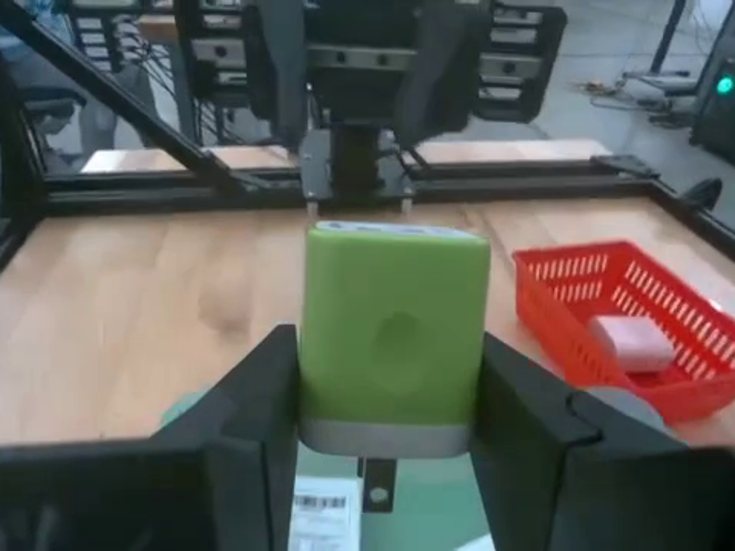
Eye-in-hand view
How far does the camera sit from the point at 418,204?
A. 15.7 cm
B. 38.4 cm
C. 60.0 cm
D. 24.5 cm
C. 60.0 cm
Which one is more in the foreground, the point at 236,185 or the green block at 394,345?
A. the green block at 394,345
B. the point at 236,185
A. the green block at 394,345
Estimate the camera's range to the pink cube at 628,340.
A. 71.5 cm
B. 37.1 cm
B. 37.1 cm
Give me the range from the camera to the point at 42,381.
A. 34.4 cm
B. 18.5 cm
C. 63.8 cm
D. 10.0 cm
A. 34.4 cm
